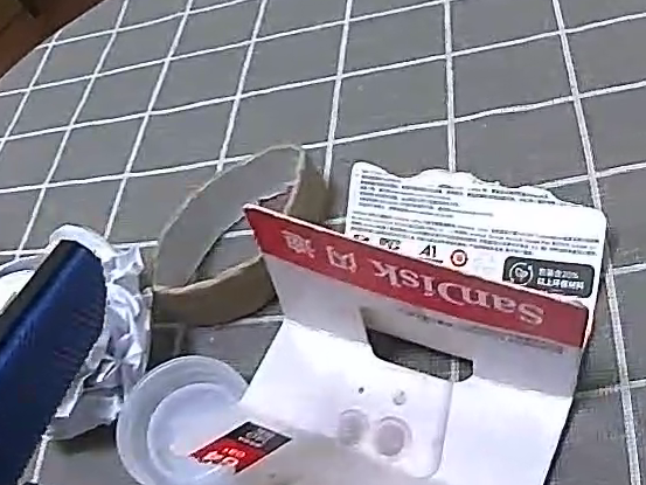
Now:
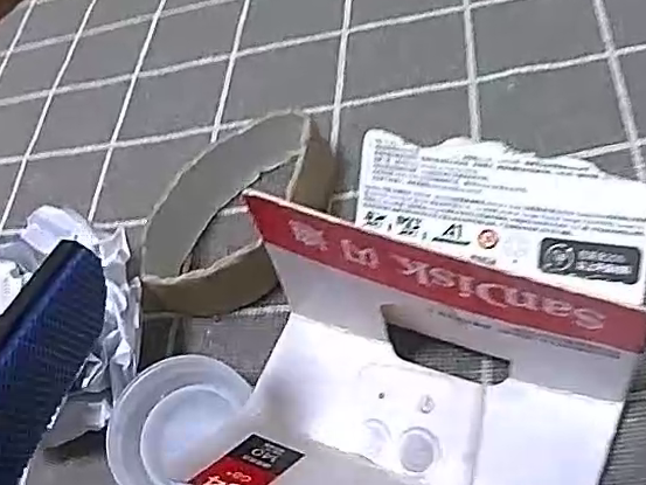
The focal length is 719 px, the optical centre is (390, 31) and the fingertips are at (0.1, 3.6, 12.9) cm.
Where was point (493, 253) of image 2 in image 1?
[462, 268]
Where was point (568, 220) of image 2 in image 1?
[529, 241]
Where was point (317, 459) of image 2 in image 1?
[303, 443]
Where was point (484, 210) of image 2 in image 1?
[455, 233]
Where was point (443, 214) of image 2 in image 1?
[420, 236]
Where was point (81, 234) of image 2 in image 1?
[98, 250]
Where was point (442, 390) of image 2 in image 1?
[414, 386]
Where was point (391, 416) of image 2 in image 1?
[369, 407]
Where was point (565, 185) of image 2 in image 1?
[527, 210]
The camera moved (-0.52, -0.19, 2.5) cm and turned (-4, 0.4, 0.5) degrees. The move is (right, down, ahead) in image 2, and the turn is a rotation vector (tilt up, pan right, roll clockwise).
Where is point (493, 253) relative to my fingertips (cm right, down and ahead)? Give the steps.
In image 1: (462, 268)
Lens distortion: small
Corrected for the turn = (462, 268) rotated by (4, -0.4, -0.5) degrees = (457, 213)
Parallax in y = 213 − 253 = -40 px
Pixels from centre = 213 − 31 = 182 px
Depth = (focal length × move down − pixels from centre × move ahead) ÷ parallax = (719 × (-0.19) − 182 × 2.5) ÷ (-40) = (-136.61 − 455) ÷ (-40) = -591.61 ÷ (-40) = 14.8 cm
Right of the camera ≈ 2.2 cm
Down from the camera ≈ 4.8 cm
From the fingertips = (right, down, depth) − fingertips = (2.2, 4.8, 14.8) − (0.1, 3.6, 12.9) = (2.1, 1.2, 1.9) cm
Between the fingers? no
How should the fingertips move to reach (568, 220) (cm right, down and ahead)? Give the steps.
In image 1: (529, 241)
Lens distortion: small
Corrected for the turn = (529, 241) rotated by (4, -0.4, -0.5) degrees = (523, 186)
Parallax in x = 523 − 568 = -45 px
Pixels from centre = 523 − 390 = 133 px
Depth = (focal length × move right − pixels from centre × move ahead) ÷ parallax = (719 × (-0.52) − 133 × 2.5) ÷ (-45) = (-373.88 − 332.5) ÷ (-45) = -706.38 ÷ (-45) = 15.7 cm
Right of the camera ≈ 4.1 cm
Down from the camera ≈ 4.3 cm
From the fingertips = (right, down, depth) − fingertips = (4.1, 4.3, 15.7) − (0.1, 3.6, 12.9) = (4.0, 0.7, 2.8) cm
Between the fingers? no
